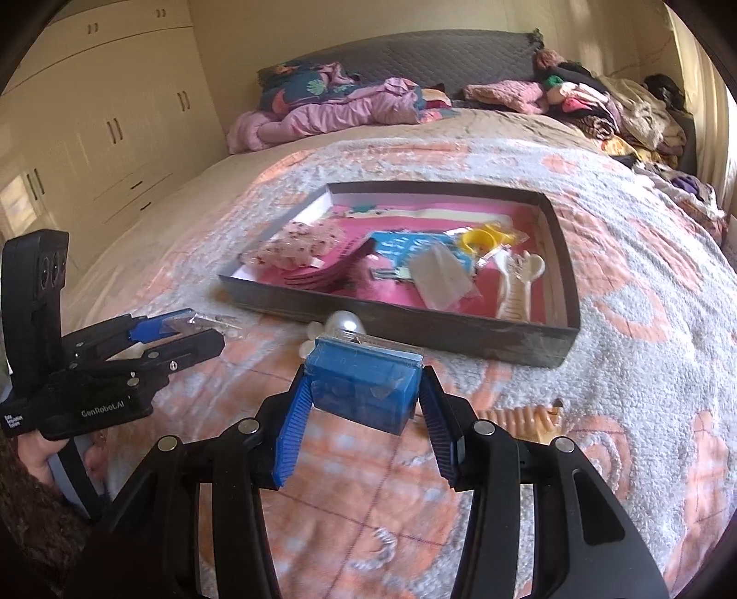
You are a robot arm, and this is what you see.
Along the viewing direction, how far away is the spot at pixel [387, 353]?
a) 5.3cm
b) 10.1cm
b
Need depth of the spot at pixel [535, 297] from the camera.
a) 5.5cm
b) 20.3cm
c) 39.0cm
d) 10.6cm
b
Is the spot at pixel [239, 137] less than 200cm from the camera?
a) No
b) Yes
b
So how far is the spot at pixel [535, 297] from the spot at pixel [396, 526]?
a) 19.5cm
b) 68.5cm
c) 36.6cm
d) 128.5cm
a
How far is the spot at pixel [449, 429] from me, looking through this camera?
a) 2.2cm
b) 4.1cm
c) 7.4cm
c
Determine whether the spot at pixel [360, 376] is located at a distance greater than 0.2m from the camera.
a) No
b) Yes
a
